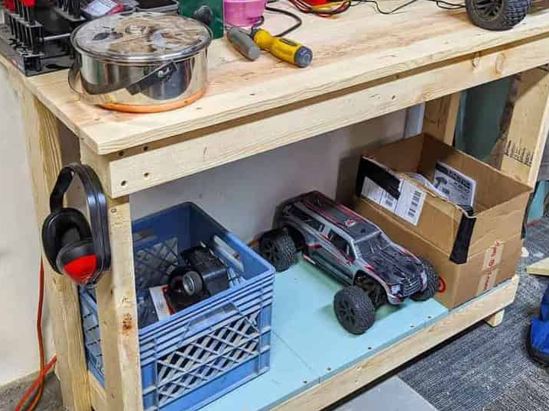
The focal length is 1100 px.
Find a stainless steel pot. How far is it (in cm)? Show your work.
Location: (140, 62)
Edges: (71, 68), (206, 59)
Size in the image = √((206 − 71)² + (68 − 59)²) = 135 px
Real size ≈ 20.8 cm
Depth = focal length × real size / size in the image = 1100 × 20.8 / 135 = 169.5 cm
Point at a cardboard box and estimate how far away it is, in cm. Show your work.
Location: (443, 221)
Edges: (368, 153), (514, 268)
Size in the image = √((514 − 368)² + (268 − 153)²) = 186 px
Real size ≈ 40.7 cm
Depth = focal length × real size / size in the image = 1100 × 40.7 / 186 = 240.7 cm
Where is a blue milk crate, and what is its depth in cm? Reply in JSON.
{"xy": [199, 328], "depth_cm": 198.9}
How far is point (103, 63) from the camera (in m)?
1.67
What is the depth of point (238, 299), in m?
2.02
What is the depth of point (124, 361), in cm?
185.4
